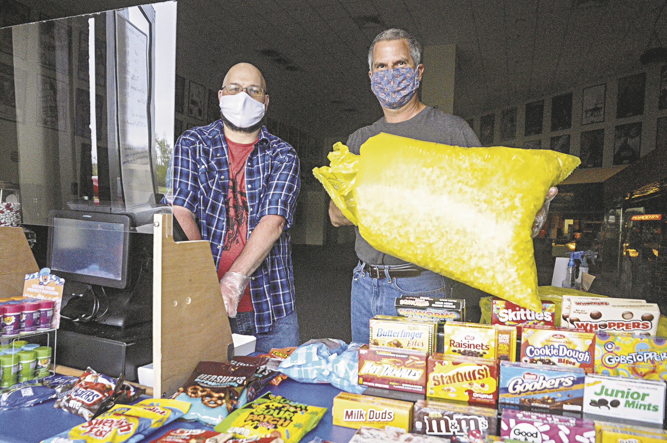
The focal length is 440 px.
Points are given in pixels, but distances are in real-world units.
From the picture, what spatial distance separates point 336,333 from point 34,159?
3050 millimetres

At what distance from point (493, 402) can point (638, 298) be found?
1267mm

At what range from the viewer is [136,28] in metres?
1.04

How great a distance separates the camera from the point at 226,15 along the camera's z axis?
4528 mm

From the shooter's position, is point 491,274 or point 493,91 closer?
point 491,274

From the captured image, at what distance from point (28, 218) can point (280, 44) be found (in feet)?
14.6

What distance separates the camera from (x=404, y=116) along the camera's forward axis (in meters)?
1.48

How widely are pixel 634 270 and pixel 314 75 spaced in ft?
17.2

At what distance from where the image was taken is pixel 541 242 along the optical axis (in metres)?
6.35

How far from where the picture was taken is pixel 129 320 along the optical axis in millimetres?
1066

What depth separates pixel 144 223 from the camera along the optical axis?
40.8 inches

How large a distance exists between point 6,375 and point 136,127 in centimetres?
64

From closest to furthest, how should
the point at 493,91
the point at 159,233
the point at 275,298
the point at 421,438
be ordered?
the point at 421,438 < the point at 159,233 < the point at 275,298 < the point at 493,91

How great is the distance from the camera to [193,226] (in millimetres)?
1593

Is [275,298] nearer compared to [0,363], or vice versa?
[0,363]

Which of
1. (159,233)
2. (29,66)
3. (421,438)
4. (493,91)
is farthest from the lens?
(493,91)

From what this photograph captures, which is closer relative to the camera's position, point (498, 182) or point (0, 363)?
point (498, 182)

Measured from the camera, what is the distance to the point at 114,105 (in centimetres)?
108

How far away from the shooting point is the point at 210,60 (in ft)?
18.8

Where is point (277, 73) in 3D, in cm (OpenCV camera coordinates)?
(-77, -203, 617)

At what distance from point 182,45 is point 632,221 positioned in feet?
15.5

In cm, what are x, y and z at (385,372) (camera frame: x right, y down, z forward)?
(10, 29, 83)

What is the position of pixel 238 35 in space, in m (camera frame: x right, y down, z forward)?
(-1.05, -2.07, 5.00)
